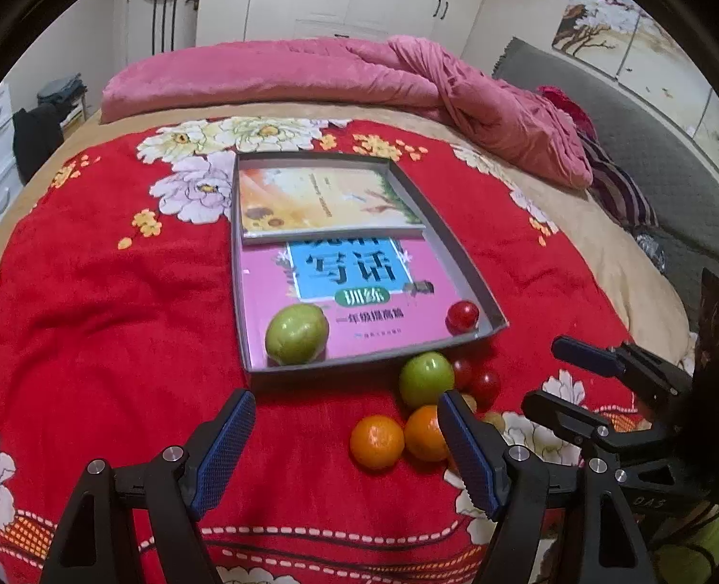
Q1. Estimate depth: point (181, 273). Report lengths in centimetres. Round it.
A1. It's roughly 23 centimetres from the lens.

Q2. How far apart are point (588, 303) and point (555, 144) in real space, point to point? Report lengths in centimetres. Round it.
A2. 57 centimetres or so.

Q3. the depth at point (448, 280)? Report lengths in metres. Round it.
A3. It's 0.31 metres away.

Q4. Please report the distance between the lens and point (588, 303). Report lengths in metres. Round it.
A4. Its depth is about 0.36 metres.

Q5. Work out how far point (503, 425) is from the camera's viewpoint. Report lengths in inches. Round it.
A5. 8 inches from the camera.

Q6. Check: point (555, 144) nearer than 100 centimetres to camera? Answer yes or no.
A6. yes

